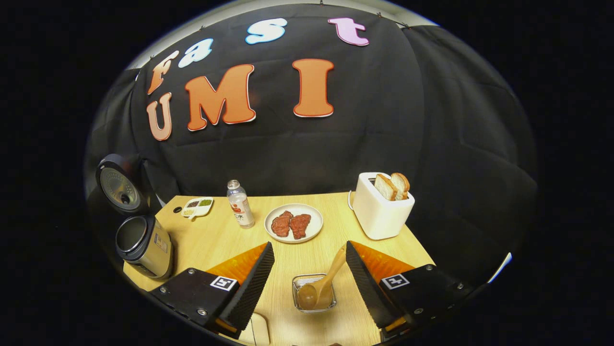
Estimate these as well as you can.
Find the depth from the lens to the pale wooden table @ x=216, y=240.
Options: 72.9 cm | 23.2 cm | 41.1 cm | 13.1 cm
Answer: 41.1 cm
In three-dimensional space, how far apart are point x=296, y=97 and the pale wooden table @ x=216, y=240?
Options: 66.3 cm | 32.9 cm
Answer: 66.3 cm
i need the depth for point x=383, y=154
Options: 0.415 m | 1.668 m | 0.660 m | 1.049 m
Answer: 0.660 m
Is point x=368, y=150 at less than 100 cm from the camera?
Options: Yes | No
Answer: Yes
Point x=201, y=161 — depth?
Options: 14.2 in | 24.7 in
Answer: 24.7 in
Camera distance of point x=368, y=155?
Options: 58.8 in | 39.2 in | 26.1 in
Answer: 26.1 in
